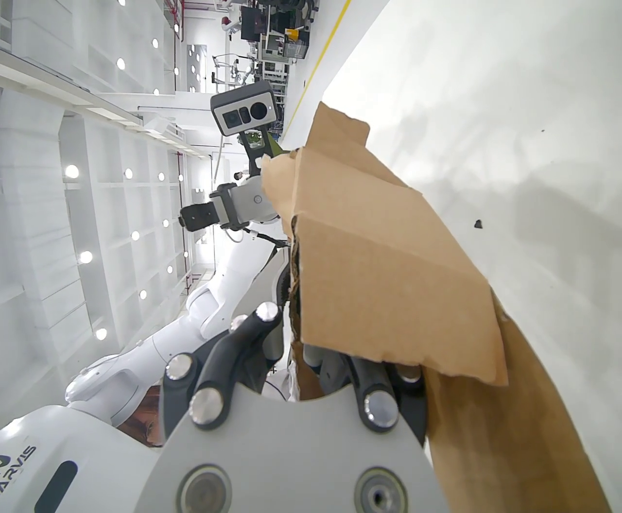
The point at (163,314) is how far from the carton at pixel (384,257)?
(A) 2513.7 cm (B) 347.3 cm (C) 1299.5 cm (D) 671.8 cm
D
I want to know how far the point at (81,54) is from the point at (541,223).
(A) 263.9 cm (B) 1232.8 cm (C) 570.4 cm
C
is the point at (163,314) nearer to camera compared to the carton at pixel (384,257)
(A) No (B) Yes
A
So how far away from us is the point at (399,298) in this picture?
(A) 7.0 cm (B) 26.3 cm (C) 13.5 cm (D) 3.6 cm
A
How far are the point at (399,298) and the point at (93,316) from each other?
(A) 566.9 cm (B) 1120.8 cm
A
